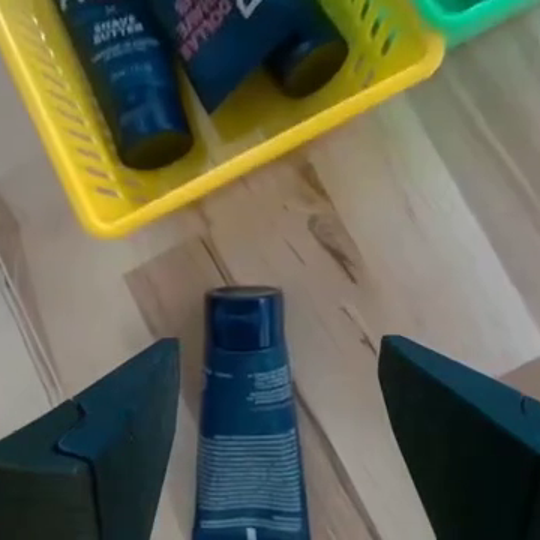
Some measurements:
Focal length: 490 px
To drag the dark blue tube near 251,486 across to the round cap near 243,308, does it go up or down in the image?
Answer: up
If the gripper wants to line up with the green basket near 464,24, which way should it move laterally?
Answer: right
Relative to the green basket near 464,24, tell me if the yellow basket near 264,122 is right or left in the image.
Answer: left
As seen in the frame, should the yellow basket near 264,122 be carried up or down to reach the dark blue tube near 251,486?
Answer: down
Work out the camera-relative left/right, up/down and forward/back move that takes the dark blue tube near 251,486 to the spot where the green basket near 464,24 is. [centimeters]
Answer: 5.7 to the right; 14.6 up; 4.4 back
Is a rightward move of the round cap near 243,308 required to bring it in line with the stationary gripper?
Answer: yes
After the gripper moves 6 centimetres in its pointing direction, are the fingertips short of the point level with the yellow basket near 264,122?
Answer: yes
